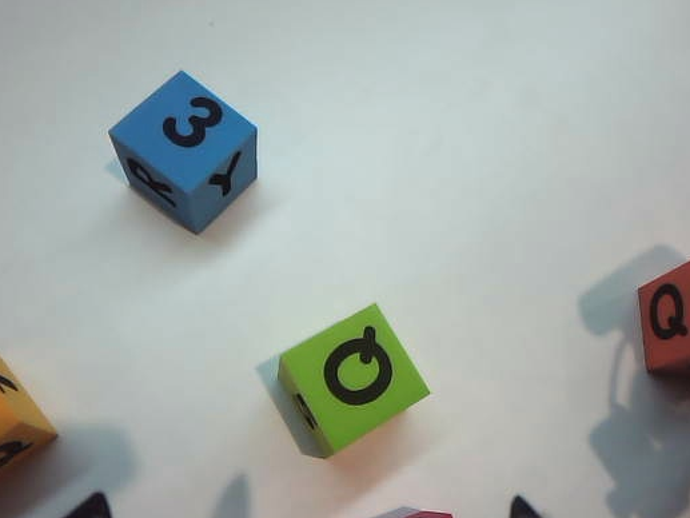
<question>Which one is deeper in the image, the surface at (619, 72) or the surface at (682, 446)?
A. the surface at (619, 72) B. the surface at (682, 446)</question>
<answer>A</answer>
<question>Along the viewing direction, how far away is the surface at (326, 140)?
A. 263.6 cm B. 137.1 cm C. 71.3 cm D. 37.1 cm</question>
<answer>D</answer>
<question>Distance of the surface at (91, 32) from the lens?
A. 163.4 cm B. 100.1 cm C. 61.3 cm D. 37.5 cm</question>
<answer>D</answer>
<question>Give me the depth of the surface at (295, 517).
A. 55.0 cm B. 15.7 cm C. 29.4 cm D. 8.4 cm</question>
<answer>C</answer>
